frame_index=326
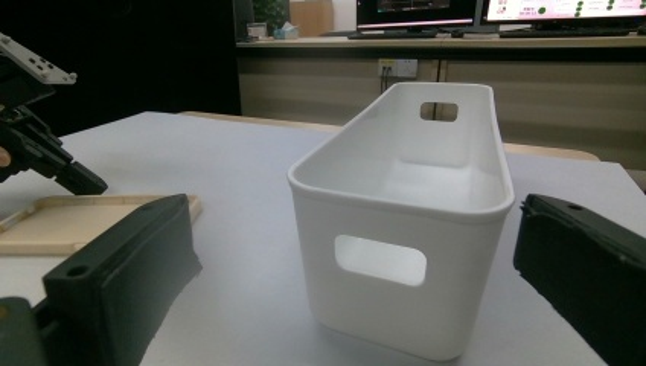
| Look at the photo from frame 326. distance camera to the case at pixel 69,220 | 12.3 in |
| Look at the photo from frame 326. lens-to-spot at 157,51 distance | 58.3 in |
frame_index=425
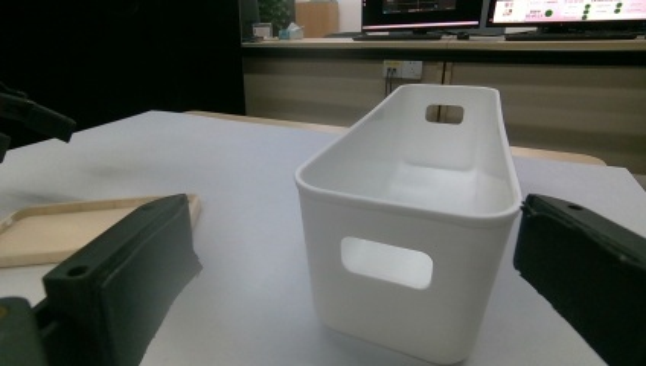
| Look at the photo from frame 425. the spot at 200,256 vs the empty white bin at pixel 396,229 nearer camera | the empty white bin at pixel 396,229 |
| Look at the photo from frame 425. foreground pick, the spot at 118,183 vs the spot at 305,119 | the spot at 118,183 |
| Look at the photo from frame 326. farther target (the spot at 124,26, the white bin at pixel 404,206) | the spot at 124,26 |
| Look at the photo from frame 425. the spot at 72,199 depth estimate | 14.0 in |
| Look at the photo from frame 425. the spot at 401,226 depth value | 5.3 in |
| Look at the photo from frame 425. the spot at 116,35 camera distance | 55.9 in |
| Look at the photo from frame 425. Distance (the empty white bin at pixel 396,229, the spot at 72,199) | 14.7 in |
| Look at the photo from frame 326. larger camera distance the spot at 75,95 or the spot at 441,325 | the spot at 75,95 |
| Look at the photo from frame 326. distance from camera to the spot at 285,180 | 14.7 in |
